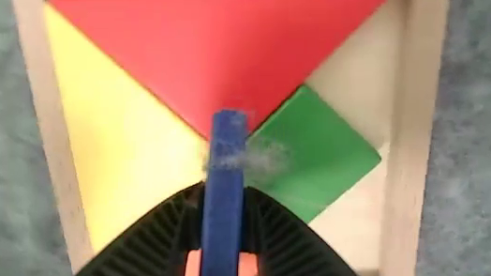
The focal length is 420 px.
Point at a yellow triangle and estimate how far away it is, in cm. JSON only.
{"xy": [113, 140], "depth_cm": 14.1}
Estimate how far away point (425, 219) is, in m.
0.149
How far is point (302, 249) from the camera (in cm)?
9.9
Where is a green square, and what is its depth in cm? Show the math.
Position in the image: (313, 153)
Endpoints: (266, 122), (340, 196)
Size in pixels = √((340 - 266)² + (196 - 122)²) = 105 px
True size ≈ 3.5 cm
Depth = focal length × true size / size in pixels = 420 × 3.5 / 105 = 14.0 cm
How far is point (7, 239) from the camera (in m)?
0.174
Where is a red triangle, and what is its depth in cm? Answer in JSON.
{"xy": [226, 35], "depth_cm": 12.4}
